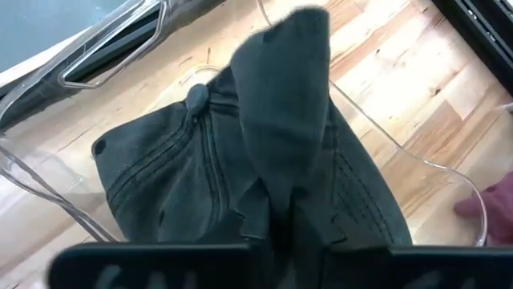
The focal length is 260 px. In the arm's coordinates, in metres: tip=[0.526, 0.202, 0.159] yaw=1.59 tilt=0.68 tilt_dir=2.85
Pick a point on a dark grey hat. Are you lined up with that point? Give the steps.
Dark grey hat: at (264, 177)
Spot straight below the gripper: (235, 210)
Gap right in the image ≈ -0.011 m (measured in the arm's xy plane; from this camera angle, the point appears right of the landing spot)
Gap up in the image ≈ 0.003 m
Image right, in the arm's axes = (cos(yaw), sin(yaw)) = (cos(1.59), sin(1.59)) = (-0.019, 1.000)
Image up, in the arm's axes = (-sin(yaw), cos(yaw)) = (-1.000, -0.019)
Move = gap right * image right + gap up * image up = -0.011 * (-0.019, 1.000) + 0.003 * (-1.000, -0.019) = (-0.003, -0.011) m
Goal = tip + move = (0.526, 0.202) + (-0.003, -0.011) = (0.523, 0.191) m
Length of the move = sqrt((-0.003)^2 + (-0.011)^2) = 0.011 m
Lined up (within 0.02 m)? 0.011 < 0.02, so yes
